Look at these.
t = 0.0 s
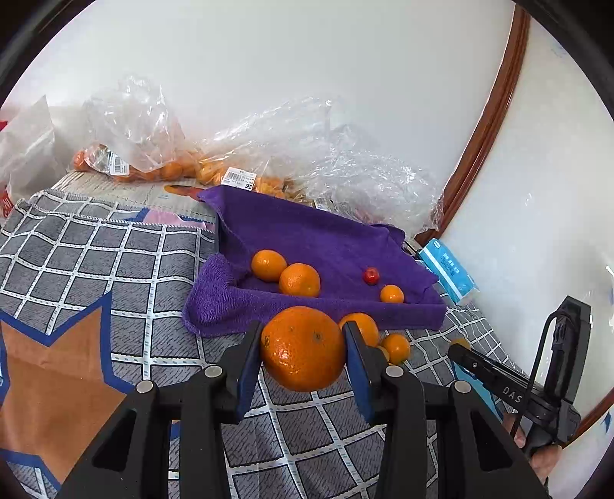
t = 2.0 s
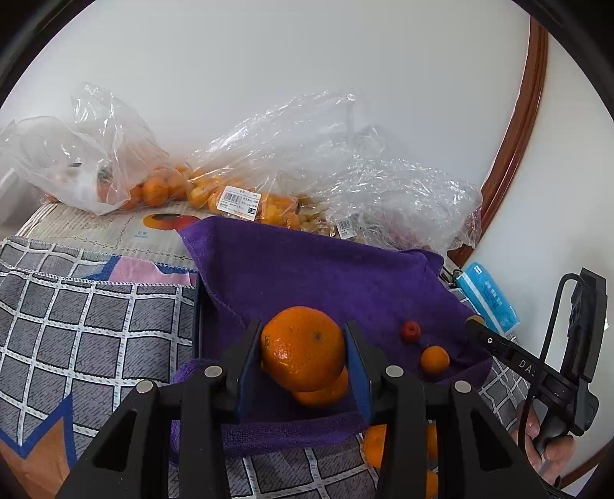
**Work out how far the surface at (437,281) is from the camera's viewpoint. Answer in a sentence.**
That's 31.9 cm.

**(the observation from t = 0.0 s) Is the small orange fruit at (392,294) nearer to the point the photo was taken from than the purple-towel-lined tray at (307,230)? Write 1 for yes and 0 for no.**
1

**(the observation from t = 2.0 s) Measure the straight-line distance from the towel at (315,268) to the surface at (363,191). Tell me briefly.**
Around 14.4 cm.

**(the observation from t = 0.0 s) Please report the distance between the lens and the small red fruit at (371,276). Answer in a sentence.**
The depth is 31.7 cm.

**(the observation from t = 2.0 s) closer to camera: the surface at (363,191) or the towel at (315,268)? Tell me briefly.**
The towel at (315,268), it seems.

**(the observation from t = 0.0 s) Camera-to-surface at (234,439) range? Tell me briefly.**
11.0 cm from the camera.

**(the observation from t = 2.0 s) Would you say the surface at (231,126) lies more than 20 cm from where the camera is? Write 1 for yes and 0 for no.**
1

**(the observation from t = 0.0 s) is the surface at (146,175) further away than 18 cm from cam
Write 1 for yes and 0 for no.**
1

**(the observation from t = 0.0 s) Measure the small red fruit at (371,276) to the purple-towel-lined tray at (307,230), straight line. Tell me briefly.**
Best guess: 12.6 cm.

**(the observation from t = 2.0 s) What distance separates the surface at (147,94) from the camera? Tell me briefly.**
About 23.4 cm.

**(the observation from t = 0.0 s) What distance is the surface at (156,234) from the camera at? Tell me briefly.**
Looks like 22.4 cm.

